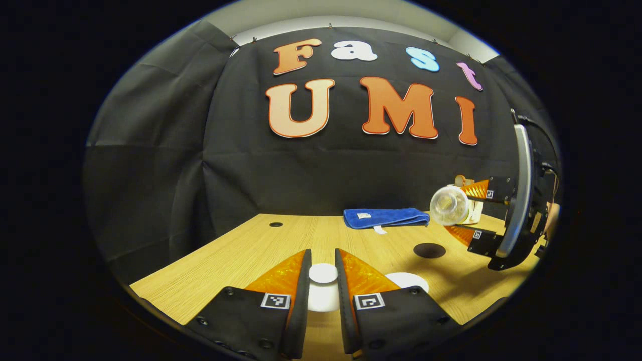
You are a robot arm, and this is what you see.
Operator: What is the distance between the wooden bench at [240, 250] and the teacup lid at [322, 274], measured point to point, in metres?
Robot: The real-world distance between the wooden bench at [240, 250] and the teacup lid at [322, 274] is approximately 0.370 metres.
Operator: Estimate depth: point [368, 236]. (Unit: metres)
Robot: From the viewpoint of this photo, point [368, 236] is 0.492 metres away.
Operator: what's the gap in depth from the dark round coaster at [429, 249] to the blue folded cloth at [386, 218]
(Unit: metres)
Robot: The depth of the blue folded cloth at [386, 218] exceeds that of the dark round coaster at [429, 249] by 0.240 metres.
